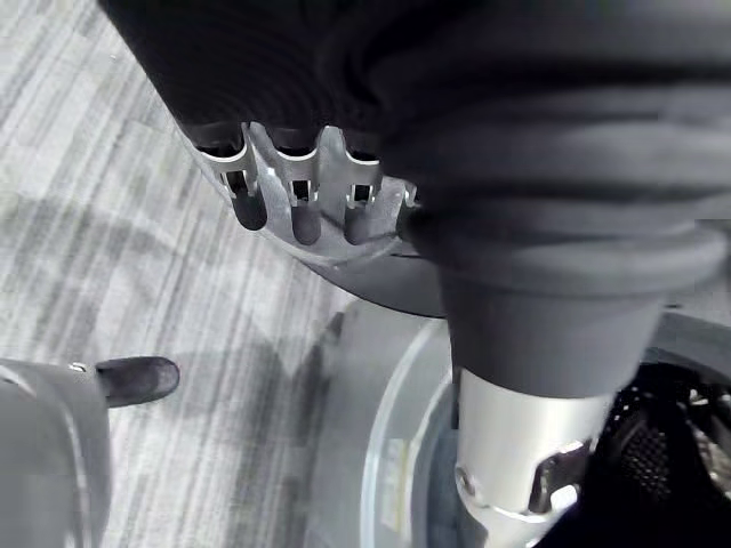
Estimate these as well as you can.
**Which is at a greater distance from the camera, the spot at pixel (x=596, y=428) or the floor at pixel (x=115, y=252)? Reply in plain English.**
It would be the floor at pixel (x=115, y=252).

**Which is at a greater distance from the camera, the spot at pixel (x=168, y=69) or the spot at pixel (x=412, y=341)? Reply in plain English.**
It would be the spot at pixel (x=412, y=341).

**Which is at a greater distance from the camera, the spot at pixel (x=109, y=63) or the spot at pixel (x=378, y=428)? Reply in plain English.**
It would be the spot at pixel (x=109, y=63).

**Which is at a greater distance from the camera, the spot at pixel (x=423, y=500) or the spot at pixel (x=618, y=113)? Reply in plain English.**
It would be the spot at pixel (x=423, y=500).

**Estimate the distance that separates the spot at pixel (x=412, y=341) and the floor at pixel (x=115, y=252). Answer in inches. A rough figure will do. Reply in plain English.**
I get 19 inches.

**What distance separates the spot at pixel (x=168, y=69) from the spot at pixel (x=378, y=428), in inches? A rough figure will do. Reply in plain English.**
About 17 inches.

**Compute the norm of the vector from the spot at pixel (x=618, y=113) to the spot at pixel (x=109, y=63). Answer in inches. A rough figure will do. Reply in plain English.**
I'd say 33 inches.

